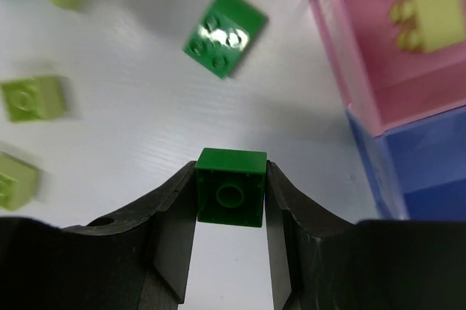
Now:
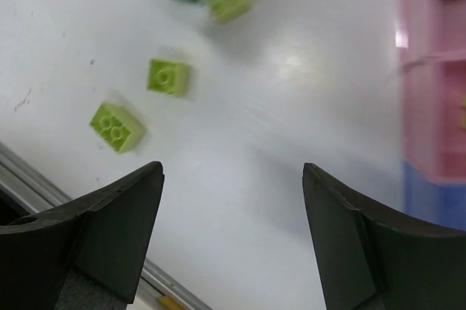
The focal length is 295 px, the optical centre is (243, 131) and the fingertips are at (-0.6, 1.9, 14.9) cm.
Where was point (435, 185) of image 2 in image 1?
[378, 138]
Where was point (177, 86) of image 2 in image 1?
[45, 106]
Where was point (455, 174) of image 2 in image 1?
[397, 116]
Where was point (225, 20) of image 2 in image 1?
[72, 2]
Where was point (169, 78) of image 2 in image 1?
[32, 101]
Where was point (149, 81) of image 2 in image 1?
[10, 111]
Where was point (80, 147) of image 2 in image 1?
out of view
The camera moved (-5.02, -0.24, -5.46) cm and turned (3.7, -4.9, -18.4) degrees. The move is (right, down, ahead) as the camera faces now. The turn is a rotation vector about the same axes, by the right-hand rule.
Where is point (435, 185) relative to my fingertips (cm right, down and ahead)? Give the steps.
In image 1: (378, 138)
Lens distortion: small
With the camera's turn undone = (378, 138) rotated by (-3.7, 4.9, 18.4) degrees = (398, 206)
Shift in x = 398 − 435 = -37 px
Pixels from centre = 398 − 243 = 155 px
Depth = (focal length × move right − pixels from centre × move ahead) ÷ shift = (295 × (-5.02) − 155 × (-5.46)) ÷ (-37) = (-1480.9 − (-846.3)) ÷ (-37) = -634.6 ÷ (-37) = 17.2 cm
Right of the camera ≈ 11.4 cm
Down from the camera ≈ 3.2 cm
From the fingertips = (right, down, depth) − fingertips = (11.4, 3.2, 17.2) − (-0.6, 1.9, 14.9) = (12.0, 1.3, 2.3) cm
If I closed now, would that point be between the fingertips? no
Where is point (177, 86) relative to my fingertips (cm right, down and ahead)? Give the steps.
In image 1: (45, 106)
Lens distortion: small
With the camera's turn undone = (45, 106) rotated by (-3.7, 4.9, 18.4) degrees = (95, 72)
Shift in x = 95 − 177 = -82 px
Pixels from centre = 95 − 243 = -148 px
Depth = (focal length × move right − pixels from centre × move ahead) ÷ shift = (295 × (-5.02) − (-148) × (-5.46)) ÷ (-82) = (-1480.9 − 808.08) ÷ (-82) = -2288.98 ÷ (-82) = 27.9 cm
Right of the camera = (x − centre x) × depth ÷ focal length = (177 − 243) × 27.9 ÷ 295 = -6.2 cm
Down from the camera = (y − centre y) × depth ÷ focal length = (86 − 131) × 27.9 ÷ 295 = -4.3 cm
From the fingertips = (right, down, depth) − fingertips = (-6.2, -4.3, 27.9) − (-0.6, 1.9, 14.9) = (-5.6, -6.2, 13.0) cm
If I closed now, would that point be between the fingertips? no
